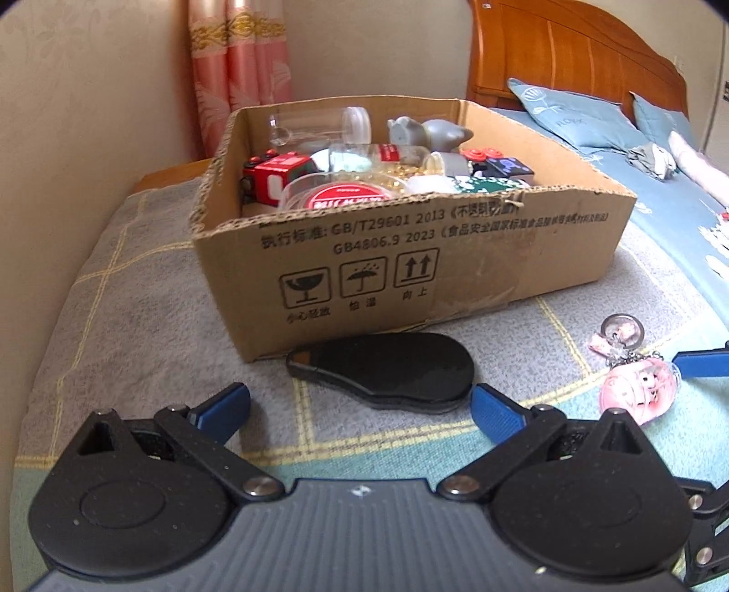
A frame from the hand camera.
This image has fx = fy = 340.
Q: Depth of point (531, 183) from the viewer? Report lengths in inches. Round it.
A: 10 inches.
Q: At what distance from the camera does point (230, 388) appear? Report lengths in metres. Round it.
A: 0.13 metres.
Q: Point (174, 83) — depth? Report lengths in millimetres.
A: 450 millimetres.
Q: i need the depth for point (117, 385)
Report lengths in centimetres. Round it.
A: 15 centimetres.
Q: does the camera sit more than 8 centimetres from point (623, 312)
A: Yep.
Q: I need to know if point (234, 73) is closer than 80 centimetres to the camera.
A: Yep.
